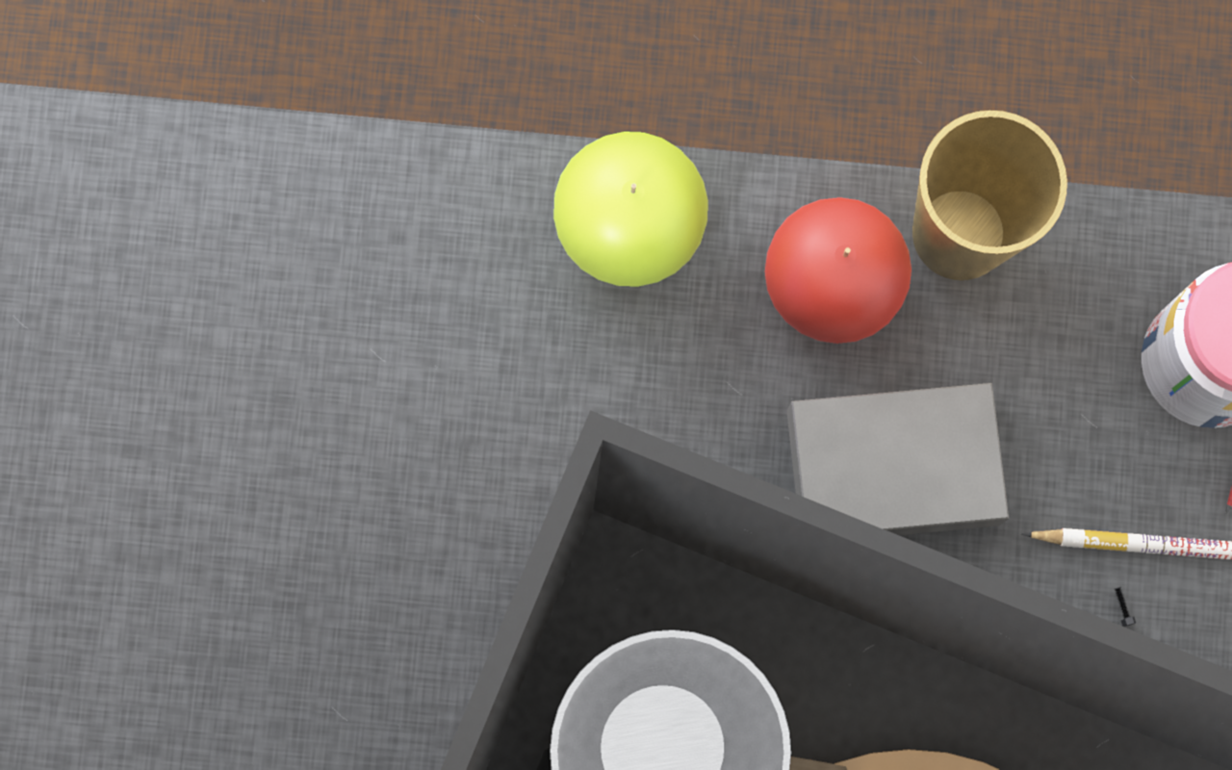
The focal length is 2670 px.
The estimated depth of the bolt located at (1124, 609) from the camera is 1.32 m.
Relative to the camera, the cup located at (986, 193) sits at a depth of 1.36 m.
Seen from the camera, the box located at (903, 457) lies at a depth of 1.31 m.
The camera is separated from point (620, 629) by 1.32 m.
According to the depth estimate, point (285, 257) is 1.35 m from the camera.
